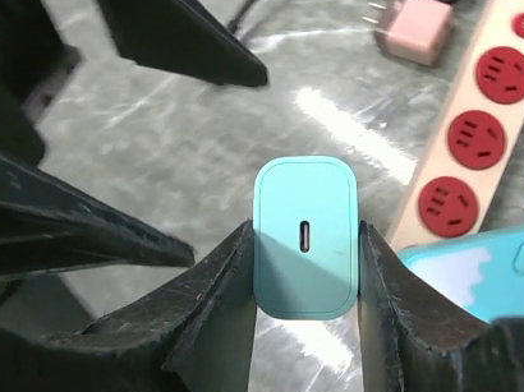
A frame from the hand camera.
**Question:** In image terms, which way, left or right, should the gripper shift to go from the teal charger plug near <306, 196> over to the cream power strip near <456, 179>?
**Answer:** right

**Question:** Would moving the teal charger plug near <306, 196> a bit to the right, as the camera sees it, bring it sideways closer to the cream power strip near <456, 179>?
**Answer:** yes

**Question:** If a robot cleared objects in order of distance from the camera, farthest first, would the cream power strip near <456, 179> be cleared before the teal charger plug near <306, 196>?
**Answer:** yes

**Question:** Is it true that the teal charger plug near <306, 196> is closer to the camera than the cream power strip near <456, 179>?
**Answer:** yes

